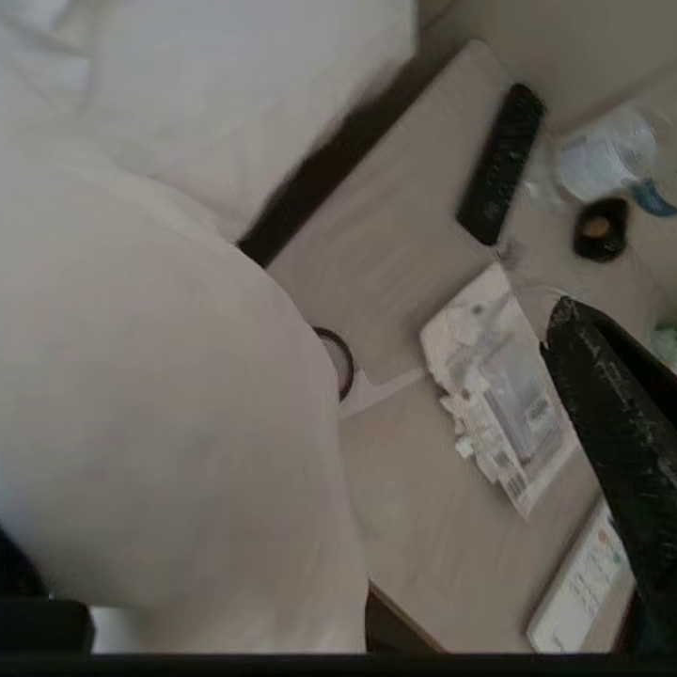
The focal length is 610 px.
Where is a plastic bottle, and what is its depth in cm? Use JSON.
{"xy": [637, 151], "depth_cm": 49.5}
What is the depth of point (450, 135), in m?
0.53
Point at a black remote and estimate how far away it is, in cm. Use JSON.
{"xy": [501, 165], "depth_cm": 53.6}
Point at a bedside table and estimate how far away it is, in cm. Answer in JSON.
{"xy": [401, 236], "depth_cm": 48.3}
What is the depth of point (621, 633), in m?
0.55
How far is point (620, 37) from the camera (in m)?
0.51
